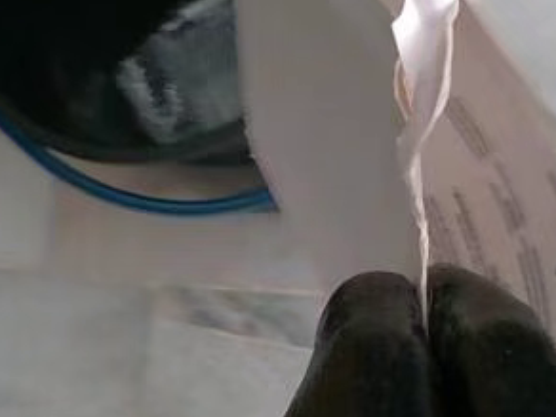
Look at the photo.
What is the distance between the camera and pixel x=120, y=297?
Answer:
Somewhere near 29.9 inches.
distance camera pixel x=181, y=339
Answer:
It's roughly 28.8 inches from the lens.
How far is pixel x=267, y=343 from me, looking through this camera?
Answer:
I'd estimate 28.0 inches.
